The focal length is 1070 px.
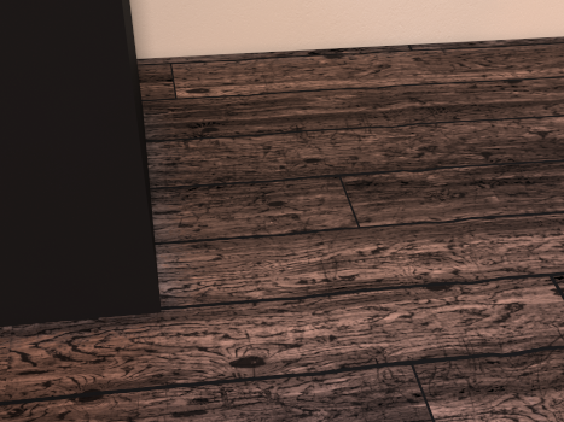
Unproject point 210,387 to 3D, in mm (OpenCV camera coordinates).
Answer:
(-108, 269, 1620)

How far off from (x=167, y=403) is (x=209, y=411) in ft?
0.22

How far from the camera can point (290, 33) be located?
8.96ft

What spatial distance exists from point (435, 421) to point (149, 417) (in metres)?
0.42

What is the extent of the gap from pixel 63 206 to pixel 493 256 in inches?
30.3

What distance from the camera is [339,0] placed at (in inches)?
106

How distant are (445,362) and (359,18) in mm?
1293

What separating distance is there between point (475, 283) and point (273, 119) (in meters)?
0.75

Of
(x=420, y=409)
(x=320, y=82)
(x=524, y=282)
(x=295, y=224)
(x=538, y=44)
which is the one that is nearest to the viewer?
(x=420, y=409)

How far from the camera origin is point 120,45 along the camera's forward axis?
1.50m

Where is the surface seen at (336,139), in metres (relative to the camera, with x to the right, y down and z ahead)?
(0.12, -0.15, 2.33)

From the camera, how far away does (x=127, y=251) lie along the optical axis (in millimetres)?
1704

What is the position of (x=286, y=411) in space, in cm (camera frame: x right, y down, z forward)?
(1, 30, 157)

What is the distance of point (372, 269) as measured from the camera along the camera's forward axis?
189 cm

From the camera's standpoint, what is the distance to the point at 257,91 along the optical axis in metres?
2.55

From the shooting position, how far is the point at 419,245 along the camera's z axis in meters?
1.96

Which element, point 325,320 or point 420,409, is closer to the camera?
point 420,409

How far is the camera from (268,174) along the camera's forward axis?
7.20ft

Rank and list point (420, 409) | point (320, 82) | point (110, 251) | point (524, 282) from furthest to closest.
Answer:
point (320, 82), point (524, 282), point (110, 251), point (420, 409)

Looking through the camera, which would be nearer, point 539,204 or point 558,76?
point 539,204

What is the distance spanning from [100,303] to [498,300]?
664 mm

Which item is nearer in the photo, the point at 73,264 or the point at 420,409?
the point at 420,409

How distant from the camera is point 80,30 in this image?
4.87 ft
